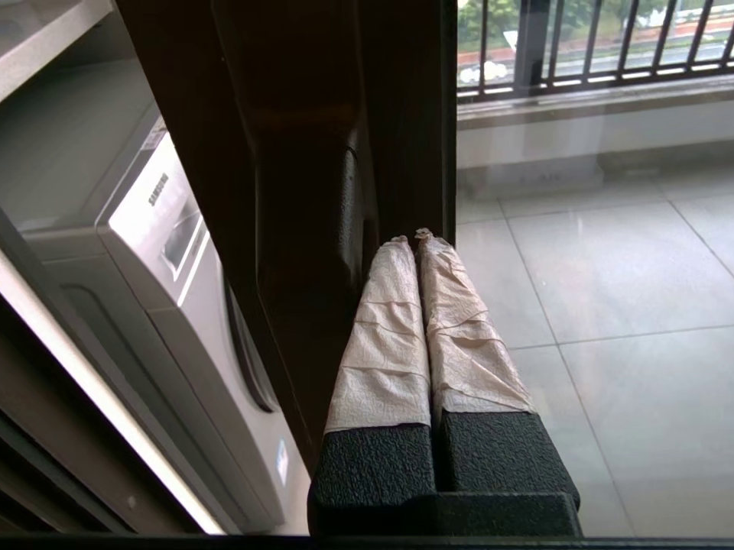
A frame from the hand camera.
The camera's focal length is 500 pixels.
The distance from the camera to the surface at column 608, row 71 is 82 in.
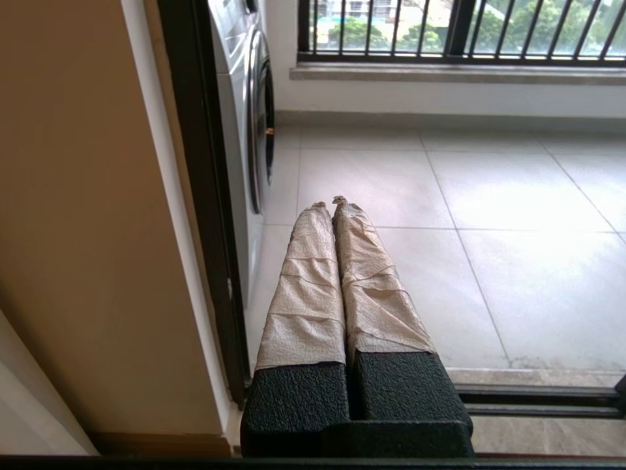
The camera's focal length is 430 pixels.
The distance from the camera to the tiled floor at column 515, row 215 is 71 in.
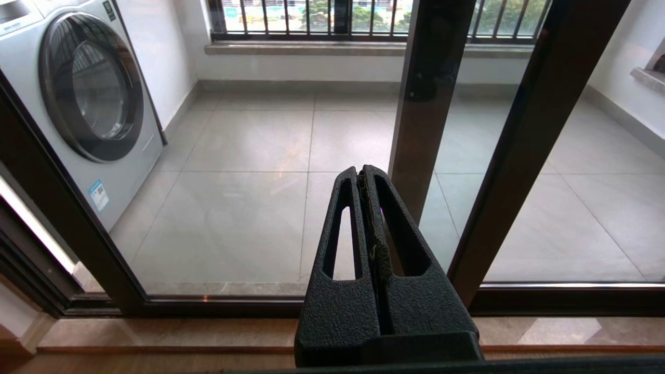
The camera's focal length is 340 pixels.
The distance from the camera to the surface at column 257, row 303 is 41 in.
